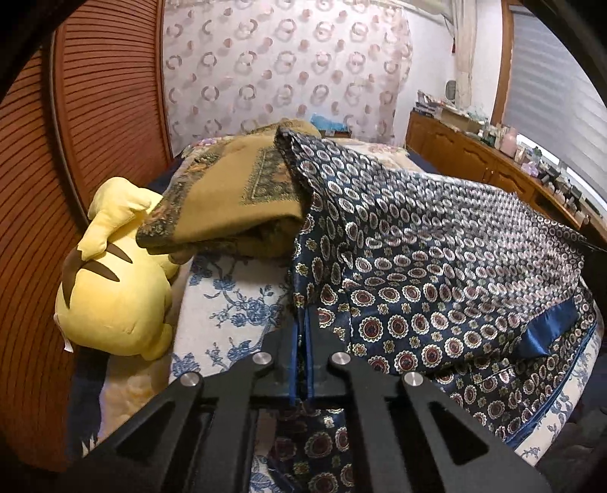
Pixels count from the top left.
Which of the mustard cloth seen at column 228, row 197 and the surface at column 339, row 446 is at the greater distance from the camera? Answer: the mustard cloth seen at column 228, row 197
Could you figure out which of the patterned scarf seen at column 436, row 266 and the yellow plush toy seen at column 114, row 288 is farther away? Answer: the yellow plush toy
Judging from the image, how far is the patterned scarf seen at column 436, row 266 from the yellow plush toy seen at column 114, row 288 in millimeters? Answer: approx. 416mm
